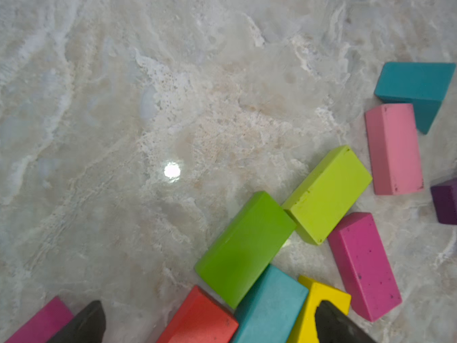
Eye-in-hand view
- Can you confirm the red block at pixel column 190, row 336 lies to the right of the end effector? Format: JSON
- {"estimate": false}
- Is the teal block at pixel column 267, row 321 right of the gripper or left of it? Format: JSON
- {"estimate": "right"}
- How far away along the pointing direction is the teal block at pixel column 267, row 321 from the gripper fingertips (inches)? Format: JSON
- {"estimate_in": 1}
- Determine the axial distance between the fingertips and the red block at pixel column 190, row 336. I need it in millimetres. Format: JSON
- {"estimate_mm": 13}
